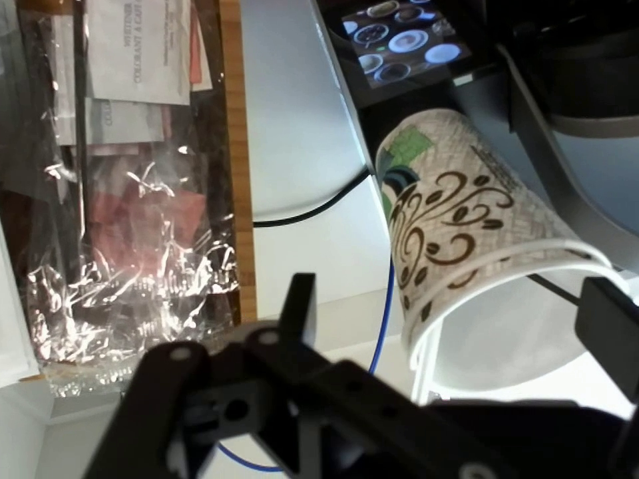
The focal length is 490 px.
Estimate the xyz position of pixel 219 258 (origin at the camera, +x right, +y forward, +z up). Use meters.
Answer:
(-0.043, 0.217, -0.008)

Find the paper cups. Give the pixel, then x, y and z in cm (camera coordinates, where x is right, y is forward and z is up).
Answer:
(458, 212), at (5.5, 18.8, 1.1)

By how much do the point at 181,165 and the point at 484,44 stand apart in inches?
6.57

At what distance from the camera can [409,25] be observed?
289 mm

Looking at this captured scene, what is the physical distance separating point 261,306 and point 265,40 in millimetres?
471

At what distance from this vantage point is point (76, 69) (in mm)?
221

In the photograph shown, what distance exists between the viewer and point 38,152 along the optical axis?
232mm

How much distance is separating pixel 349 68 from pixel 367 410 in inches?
9.13

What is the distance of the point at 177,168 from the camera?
22.8cm

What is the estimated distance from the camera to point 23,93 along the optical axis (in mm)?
258

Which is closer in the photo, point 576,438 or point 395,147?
point 576,438

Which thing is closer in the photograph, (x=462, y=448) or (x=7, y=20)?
(x=462, y=448)

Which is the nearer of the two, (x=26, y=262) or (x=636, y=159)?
(x=26, y=262)

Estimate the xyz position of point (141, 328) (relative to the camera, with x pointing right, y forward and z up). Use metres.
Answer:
(-0.075, 0.214, -0.038)

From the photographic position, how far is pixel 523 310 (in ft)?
0.740

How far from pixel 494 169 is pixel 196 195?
132mm

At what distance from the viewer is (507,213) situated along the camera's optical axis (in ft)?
0.590

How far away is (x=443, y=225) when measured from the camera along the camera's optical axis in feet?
0.619
